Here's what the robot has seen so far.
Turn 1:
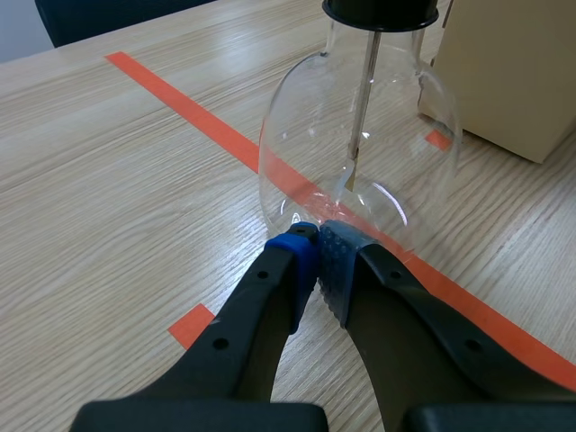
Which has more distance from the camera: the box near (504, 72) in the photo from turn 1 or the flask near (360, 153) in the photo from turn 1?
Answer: The box sits farther back.
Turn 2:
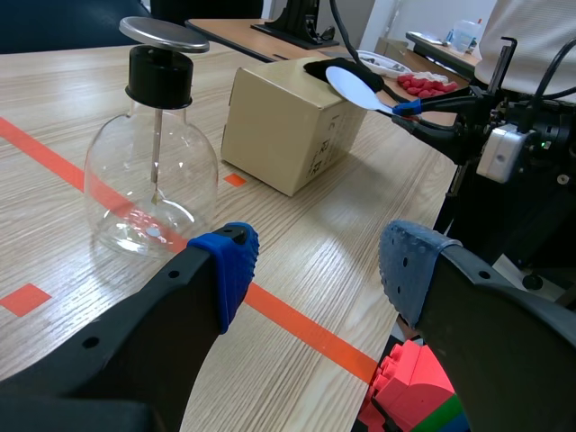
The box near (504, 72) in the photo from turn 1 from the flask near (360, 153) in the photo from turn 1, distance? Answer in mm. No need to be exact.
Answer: Straight line: 157 millimeters.
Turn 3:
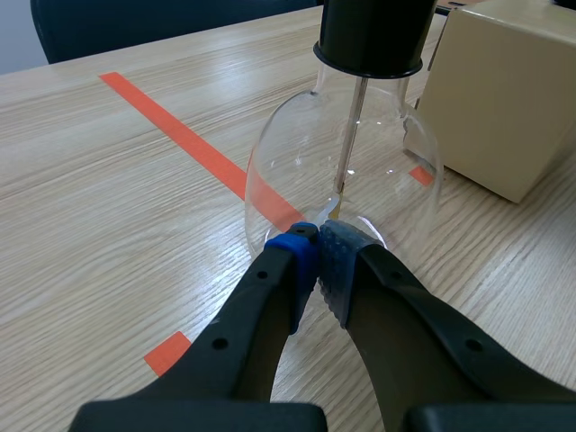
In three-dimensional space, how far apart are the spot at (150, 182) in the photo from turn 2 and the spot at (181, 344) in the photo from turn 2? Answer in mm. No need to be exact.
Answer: Roughly 158 millimeters in a straight line.
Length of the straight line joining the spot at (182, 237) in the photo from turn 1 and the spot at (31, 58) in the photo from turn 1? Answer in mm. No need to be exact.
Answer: 325 millimeters or so.
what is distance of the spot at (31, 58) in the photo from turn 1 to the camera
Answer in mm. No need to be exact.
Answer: Around 371 millimeters.
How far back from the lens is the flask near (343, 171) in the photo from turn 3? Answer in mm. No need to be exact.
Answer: Maybe 136 millimeters.
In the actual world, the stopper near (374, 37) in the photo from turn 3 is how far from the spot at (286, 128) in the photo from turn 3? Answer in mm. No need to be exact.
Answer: Just about 46 millimeters.
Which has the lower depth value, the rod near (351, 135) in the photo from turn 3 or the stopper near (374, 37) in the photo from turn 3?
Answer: The stopper is nearer the lens.
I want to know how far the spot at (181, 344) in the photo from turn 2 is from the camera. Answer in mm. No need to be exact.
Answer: 99 millimeters, roughly.
